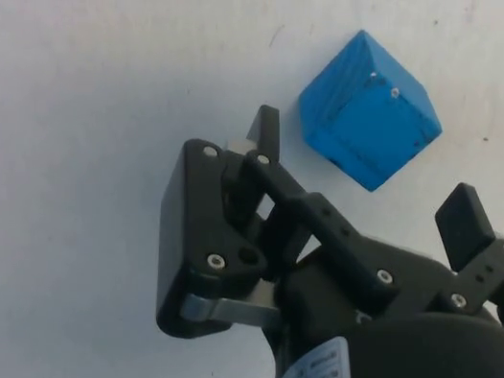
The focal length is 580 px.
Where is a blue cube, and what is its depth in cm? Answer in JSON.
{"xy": [369, 117], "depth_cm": 27.4}
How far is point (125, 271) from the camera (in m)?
0.404
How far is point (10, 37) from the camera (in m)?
0.298
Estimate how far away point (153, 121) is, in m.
0.331
